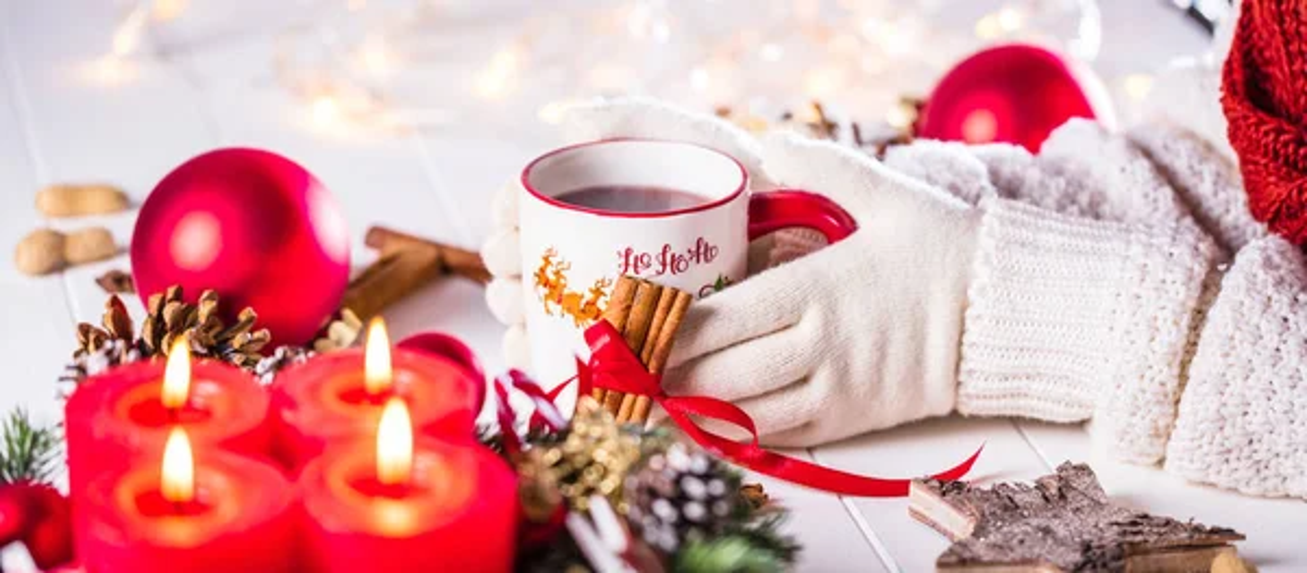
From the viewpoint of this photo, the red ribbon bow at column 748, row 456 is 34 in away.
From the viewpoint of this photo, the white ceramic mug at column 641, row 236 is 34 in away.
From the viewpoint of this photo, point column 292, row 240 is 37 in away.
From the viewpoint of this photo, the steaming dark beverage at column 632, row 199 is 36 in away.
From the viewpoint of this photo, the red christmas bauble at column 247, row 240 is 37 in away.
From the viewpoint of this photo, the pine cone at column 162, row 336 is 35 in away.
